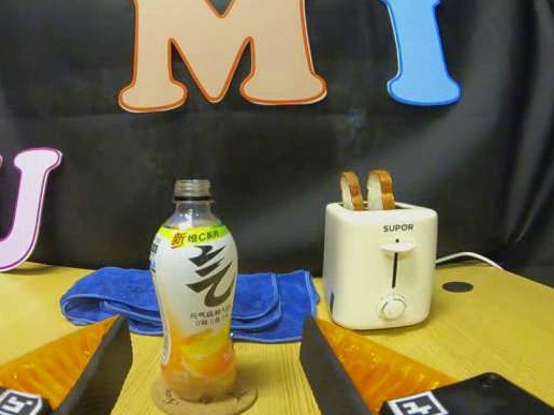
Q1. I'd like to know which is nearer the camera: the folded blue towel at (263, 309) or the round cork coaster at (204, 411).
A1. The round cork coaster

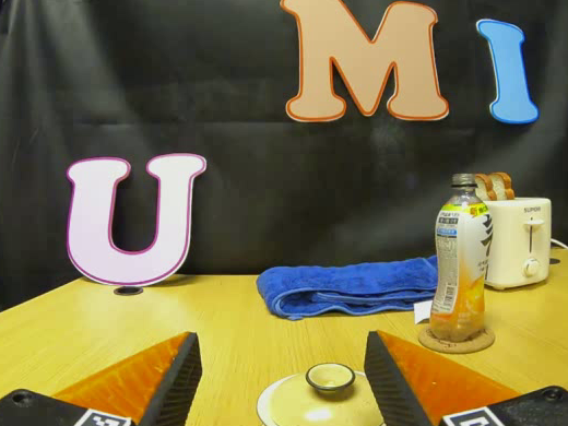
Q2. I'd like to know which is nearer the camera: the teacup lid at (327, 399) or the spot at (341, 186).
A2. The teacup lid at (327, 399)

